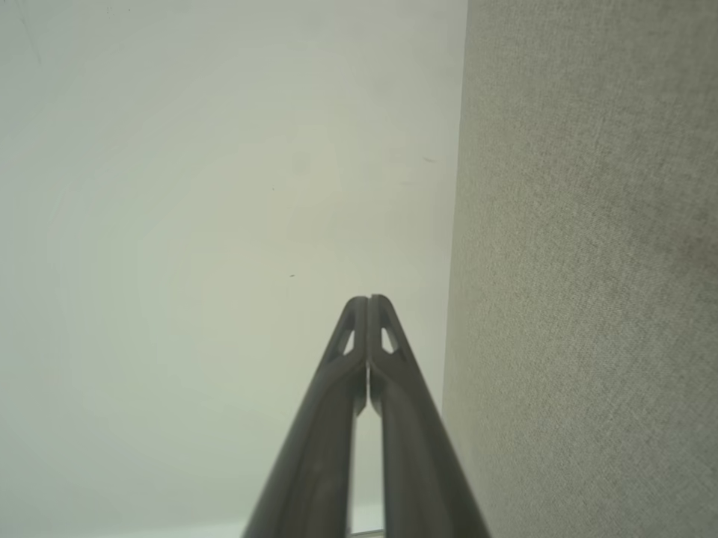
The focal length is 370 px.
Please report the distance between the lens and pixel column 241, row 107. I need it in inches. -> Looks like 15.1in.
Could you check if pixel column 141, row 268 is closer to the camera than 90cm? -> yes
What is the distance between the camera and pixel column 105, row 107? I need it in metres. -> 0.375m.
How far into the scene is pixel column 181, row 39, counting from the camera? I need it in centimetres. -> Close to 36.6cm.
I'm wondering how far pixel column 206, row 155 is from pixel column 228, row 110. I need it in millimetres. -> Somewhere around 48mm.
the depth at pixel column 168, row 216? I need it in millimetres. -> Looks like 397mm.
